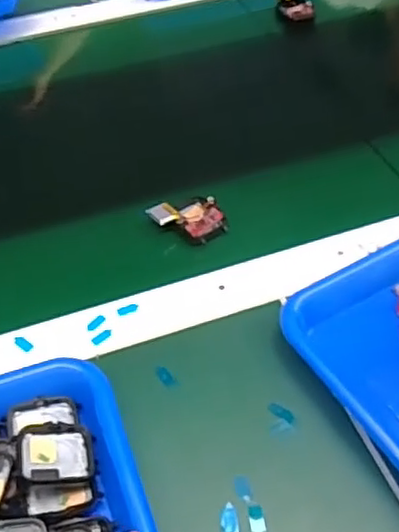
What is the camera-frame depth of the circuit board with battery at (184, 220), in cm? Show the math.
Edges: (152, 221), (223, 212)
Actual size across the line of sight ≈ 5.8 cm
Size in pixels = √((223 - 152)² + (221 - 212)²) = 72 px
Focal length ≈ 640 px
Depth = focal length · actual size / size in pixels = 640 · 5.8 / 72 = 51.6 cm
